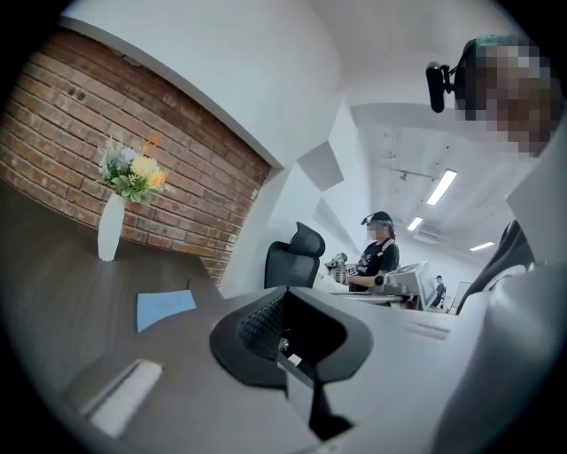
Estimate the camera's range to the office chair seen at (295,255). No need to be exact. Answer: 29 inches
